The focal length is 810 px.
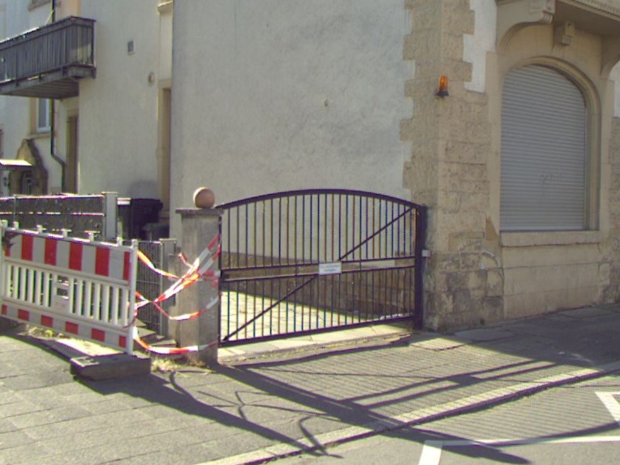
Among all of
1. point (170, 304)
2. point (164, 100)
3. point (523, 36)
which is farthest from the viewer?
point (164, 100)

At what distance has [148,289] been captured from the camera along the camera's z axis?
828 cm

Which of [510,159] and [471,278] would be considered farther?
[510,159]

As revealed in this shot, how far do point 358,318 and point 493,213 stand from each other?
231cm

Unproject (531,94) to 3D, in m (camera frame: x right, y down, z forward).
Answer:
(3.11, -1.89, 11.57)

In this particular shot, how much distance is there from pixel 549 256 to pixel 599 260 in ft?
4.39

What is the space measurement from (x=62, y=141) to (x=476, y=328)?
1434cm

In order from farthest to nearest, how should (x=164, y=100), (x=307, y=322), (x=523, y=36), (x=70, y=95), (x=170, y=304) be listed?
(x=70, y=95) → (x=164, y=100) → (x=523, y=36) → (x=307, y=322) → (x=170, y=304)

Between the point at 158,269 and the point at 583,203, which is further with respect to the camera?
the point at 583,203

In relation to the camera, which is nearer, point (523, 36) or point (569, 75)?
point (523, 36)

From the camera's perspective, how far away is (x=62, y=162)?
20.8 m

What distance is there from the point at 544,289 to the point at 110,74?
32.4 feet

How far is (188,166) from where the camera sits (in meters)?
13.7

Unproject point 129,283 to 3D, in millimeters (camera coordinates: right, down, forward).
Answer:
(-1966, 531, 8621)

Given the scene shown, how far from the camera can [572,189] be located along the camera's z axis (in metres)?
12.4

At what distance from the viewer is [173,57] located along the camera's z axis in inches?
550

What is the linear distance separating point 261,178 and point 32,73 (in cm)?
856

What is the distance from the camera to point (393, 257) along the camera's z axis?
34.4ft

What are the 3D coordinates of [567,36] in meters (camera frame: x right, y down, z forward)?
(3.63, -2.67, 11.60)

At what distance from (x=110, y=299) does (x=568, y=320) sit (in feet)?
20.3

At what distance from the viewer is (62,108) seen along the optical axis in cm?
2095

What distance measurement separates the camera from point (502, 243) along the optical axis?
35.7 ft

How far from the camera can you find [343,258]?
36.4ft
